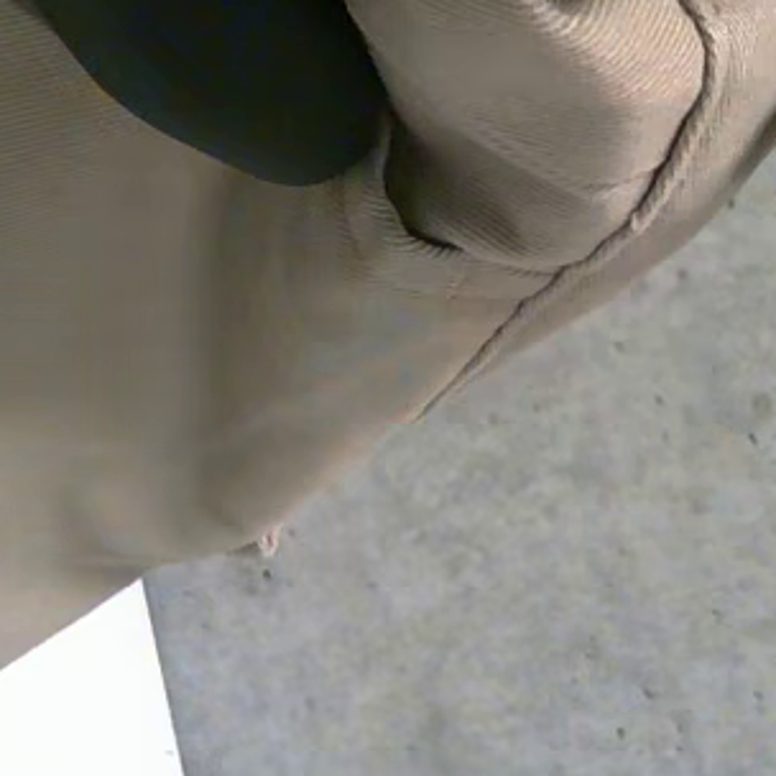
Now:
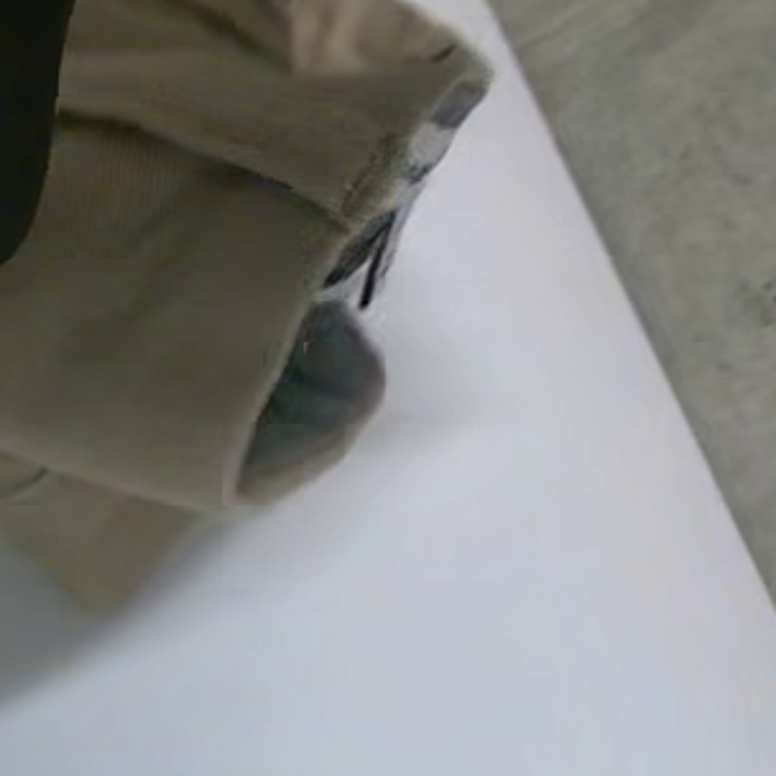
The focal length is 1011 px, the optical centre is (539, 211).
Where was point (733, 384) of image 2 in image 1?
[210, 644]
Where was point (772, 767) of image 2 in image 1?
out of view
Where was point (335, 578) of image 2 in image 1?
out of view
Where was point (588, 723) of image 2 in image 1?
out of view
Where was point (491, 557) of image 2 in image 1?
out of view
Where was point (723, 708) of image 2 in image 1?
out of view
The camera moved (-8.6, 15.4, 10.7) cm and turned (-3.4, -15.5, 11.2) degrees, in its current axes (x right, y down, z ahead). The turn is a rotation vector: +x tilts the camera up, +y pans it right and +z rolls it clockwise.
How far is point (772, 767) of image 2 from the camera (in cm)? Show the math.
In image 1: out of view, so can't triangulate
Depth ≈ 45.7 cm
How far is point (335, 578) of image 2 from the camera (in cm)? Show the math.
In image 1: out of view, so can't triangulate
Depth ≈ 32.2 cm
